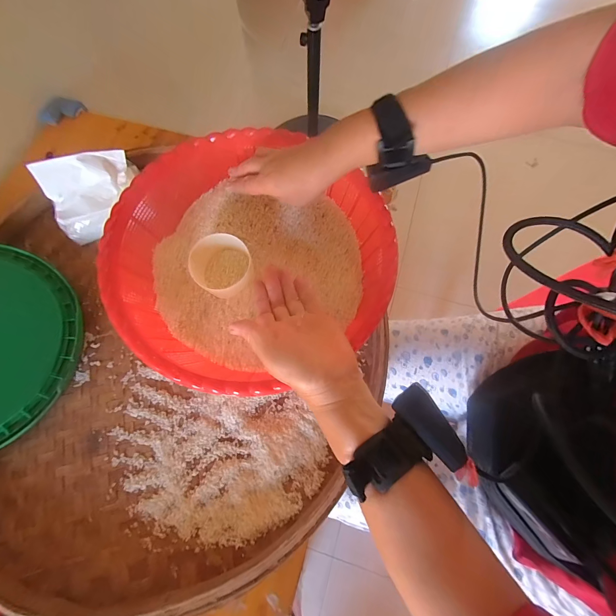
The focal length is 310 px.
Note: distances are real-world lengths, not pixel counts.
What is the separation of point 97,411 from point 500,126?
0.579 m

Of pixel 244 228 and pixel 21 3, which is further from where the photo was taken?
pixel 21 3

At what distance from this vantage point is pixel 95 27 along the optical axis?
1.222 meters

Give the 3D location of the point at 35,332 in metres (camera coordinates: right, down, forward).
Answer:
(-0.386, 0.034, 0.443)

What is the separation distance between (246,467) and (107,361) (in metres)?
0.252

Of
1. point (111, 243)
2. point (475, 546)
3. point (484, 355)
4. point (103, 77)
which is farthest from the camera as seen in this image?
point (103, 77)

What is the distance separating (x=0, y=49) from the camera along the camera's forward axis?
116.7 centimetres

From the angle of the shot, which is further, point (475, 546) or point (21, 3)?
point (21, 3)

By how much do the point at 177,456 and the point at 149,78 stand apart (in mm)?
1693

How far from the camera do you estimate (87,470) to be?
1.354 ft

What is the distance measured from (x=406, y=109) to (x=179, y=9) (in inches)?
55.99

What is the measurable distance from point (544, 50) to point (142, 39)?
5.282 feet

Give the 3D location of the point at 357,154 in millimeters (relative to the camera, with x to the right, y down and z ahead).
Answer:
(51, -158, 322)

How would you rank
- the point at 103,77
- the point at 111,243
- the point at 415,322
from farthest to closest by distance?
the point at 103,77
the point at 415,322
the point at 111,243

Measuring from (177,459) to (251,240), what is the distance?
317 millimetres

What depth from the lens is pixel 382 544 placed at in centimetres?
23.6

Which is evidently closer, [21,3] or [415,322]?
[415,322]

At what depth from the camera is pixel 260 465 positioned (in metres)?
0.408

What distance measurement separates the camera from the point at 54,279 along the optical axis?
469mm

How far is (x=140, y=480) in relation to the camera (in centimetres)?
40.6

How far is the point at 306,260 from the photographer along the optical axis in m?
0.480

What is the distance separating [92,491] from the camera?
40.4 centimetres

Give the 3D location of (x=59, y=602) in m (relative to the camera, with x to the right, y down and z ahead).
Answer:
(-0.283, 0.335, 0.355)
